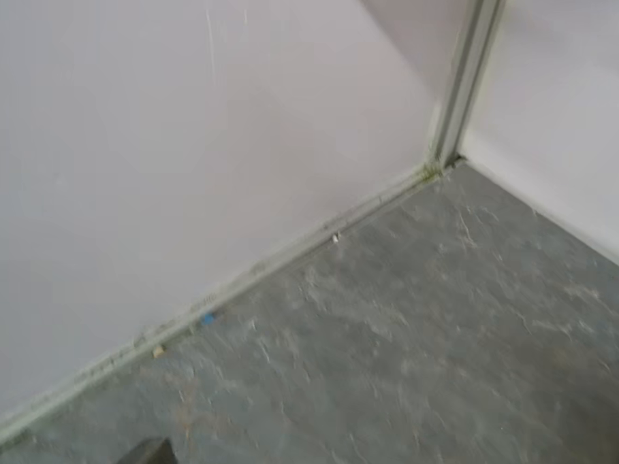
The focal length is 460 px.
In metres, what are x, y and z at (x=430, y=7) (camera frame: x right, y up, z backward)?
(0.124, 0.214, -0.443)

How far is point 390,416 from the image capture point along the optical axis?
34.7cm

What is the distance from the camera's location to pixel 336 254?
45.7 centimetres

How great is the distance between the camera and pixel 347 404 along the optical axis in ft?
1.16

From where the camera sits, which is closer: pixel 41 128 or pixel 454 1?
pixel 41 128

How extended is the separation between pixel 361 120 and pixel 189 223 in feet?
0.65

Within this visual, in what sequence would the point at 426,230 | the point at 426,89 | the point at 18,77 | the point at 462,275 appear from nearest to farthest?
the point at 18,77, the point at 462,275, the point at 426,230, the point at 426,89

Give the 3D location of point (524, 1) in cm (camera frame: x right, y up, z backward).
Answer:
(23.5, 23.6, -45.8)

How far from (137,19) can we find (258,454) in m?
0.27

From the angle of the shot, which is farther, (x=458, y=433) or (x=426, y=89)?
(x=426, y=89)

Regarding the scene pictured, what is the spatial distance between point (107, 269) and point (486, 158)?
1.472 feet

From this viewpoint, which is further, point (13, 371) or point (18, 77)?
point (13, 371)

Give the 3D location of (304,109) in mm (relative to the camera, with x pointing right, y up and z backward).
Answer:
(-2, 103, -412)

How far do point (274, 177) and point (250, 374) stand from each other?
160 millimetres

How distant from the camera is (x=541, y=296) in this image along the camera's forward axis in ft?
1.39

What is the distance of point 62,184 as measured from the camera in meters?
0.31

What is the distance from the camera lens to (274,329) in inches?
15.71

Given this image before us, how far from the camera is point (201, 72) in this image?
32.7 cm

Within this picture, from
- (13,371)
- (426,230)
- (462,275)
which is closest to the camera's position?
(13,371)

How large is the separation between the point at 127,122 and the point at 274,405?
209 mm

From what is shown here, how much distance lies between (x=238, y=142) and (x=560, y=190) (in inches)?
14.96

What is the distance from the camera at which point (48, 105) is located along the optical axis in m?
0.28

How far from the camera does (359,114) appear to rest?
46.6 centimetres
